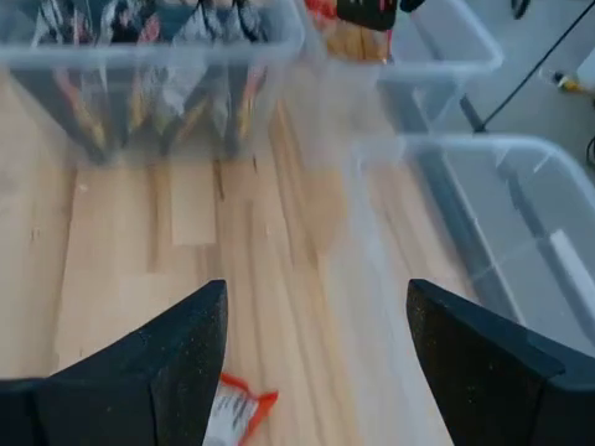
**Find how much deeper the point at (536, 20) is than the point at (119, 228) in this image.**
about 2.236 metres

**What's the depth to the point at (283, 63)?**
about 0.335 metres

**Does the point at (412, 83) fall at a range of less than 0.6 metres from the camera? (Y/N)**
Y

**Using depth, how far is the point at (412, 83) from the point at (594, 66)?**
about 2.354 metres

